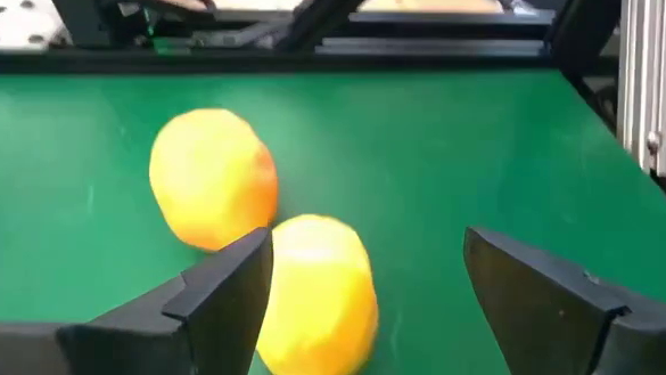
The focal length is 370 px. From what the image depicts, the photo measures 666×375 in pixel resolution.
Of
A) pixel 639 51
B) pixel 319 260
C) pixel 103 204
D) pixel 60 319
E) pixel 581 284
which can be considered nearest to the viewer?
pixel 581 284

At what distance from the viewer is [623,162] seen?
23.3 cm

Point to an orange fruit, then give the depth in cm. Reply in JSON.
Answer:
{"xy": [212, 193], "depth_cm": 15.1}

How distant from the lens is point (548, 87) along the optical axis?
0.283 meters

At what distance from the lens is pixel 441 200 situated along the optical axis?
20.7 cm

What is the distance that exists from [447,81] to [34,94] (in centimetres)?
29.9

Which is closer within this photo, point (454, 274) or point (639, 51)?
point (454, 274)

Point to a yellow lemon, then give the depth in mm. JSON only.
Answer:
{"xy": [321, 301], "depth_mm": 122}

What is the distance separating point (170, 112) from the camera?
0.809ft

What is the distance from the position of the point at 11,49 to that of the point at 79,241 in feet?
0.565

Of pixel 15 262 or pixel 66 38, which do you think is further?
pixel 66 38

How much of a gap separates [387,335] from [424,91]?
18.3 cm

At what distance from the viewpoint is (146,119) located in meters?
0.242

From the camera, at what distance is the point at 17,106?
0.246 meters

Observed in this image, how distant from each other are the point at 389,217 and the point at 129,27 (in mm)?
231

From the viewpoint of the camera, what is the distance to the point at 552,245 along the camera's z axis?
190mm

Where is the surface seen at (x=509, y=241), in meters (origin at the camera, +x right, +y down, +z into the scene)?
(0.044, 0.013, 0.092)

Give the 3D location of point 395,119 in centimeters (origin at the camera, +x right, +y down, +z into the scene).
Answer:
(4.3, -4.7, 25.2)

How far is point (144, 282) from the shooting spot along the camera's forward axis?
0.170 m
